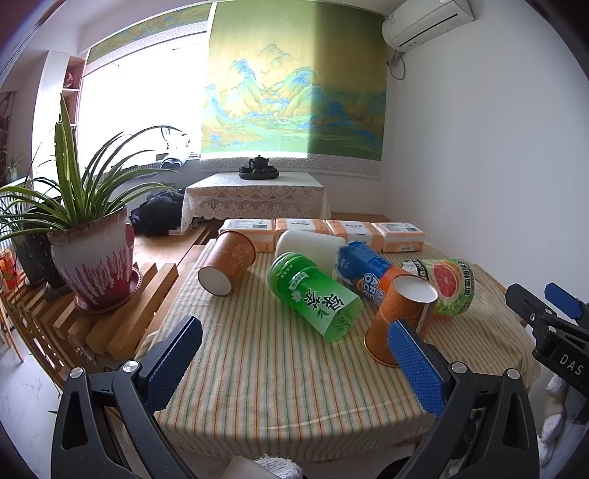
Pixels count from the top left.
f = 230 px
Question: in this photo, which way does the orange paper cup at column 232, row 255 have to slide to end up at the green bottle: right or left?
Answer: Right.

Question: Does the green bottle exceed the width that fits between gripper fingers opened to 4 inches? Return a boolean.
Answer: False

Question: Does the orange paper cup span more than 5.2 inches in width? Return a boolean.
Answer: False

